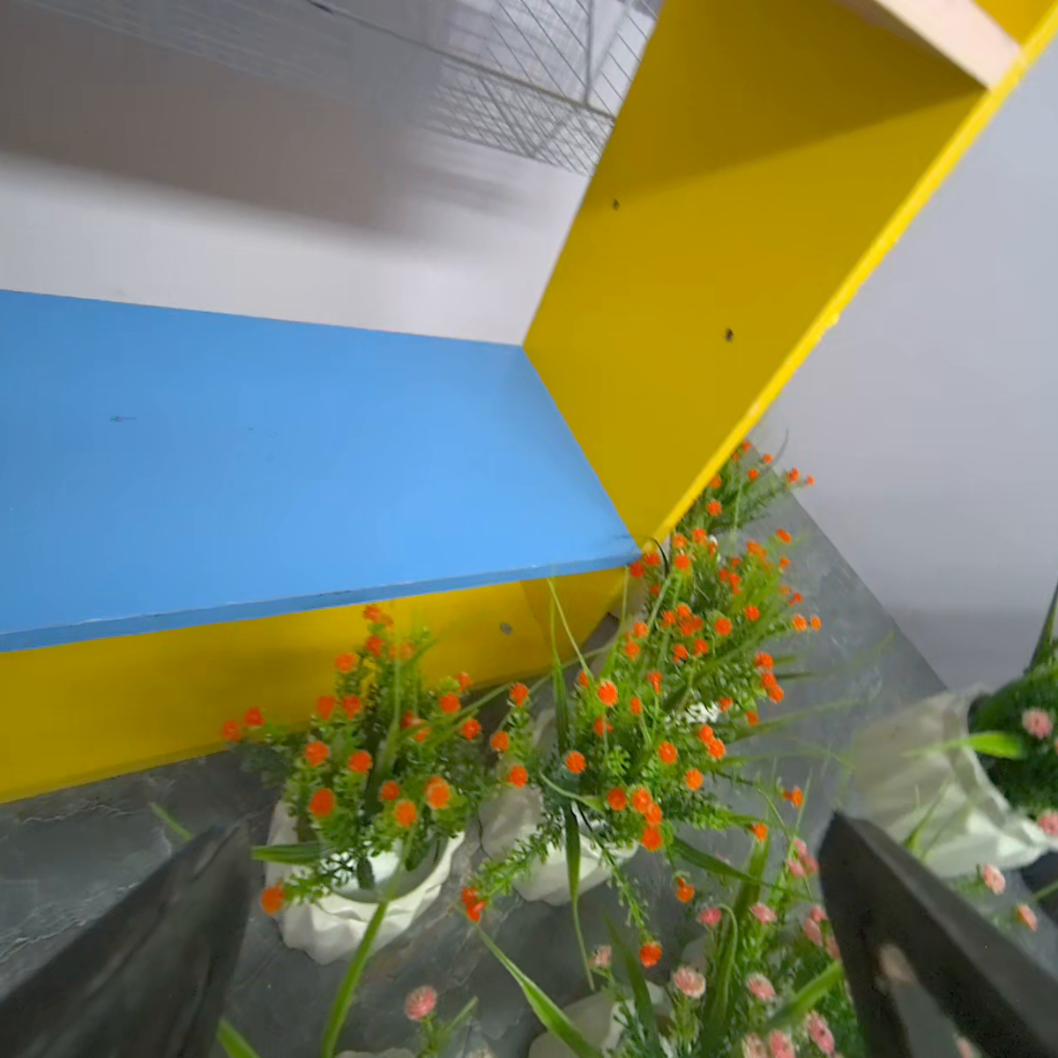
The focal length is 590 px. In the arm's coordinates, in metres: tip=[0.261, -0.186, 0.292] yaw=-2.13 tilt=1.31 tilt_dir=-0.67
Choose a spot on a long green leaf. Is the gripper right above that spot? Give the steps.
Long green leaf: at (368, 942)
Where the gripper would land: (359, 1021)
Offset right in the picture ≈ -0.001 m
Offset up in the picture ≈ 0.021 m
Picture right, in the arm's axes = (cos(yaw), sin(yaw)) = (cos(-2.13), sin(-2.13)) = (-0.531, -0.848)
Picture up, in the arm's axes = (-sin(yaw), cos(yaw)) = (0.848, -0.531)
Move = offset right × picture right + offset up × picture up = -0.001 × (-0.531, -0.848) + 0.021 × (0.848, -0.531) = (0.018, -0.010) m
Goal = tip + move = (0.261, -0.186) + (0.018, -0.010) = (0.279, -0.196) m
Distance to move = √(0.018² + (-0.010)²) = 0.021 m
Lined up (within 0.02 m)? 0.021 ≥ 0.02, so no
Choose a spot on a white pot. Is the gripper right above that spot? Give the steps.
White pot: at (908, 784)
Where the gripper would land: (359, 1021)
Offset right in the picture ≈ 0.290 m
Offset up in the picture ≈ 0.115 m
Picture right, in the arm's axes = (cos(yaw), sin(yaw)) = (cos(-2.13), sin(-2.13)) = (-0.531, -0.848)
Picture up, in the arm's axes = (-sin(yaw), cos(yaw)) = (0.848, -0.531)
Move = offset right × picture right + offset up × picture up = 0.290 × (-0.531, -0.848) + 0.115 × (0.848, -0.531) = (-0.056, -0.307) m
Goal = tip + move = (0.261, -0.186) + (-0.056, -0.307) = (0.205, -0.493) m
Distance to move = √((-0.056)² + (-0.307)²) = 0.312 m
Lined up (within 0.02 m)? 0.312 ≥ 0.02, so no
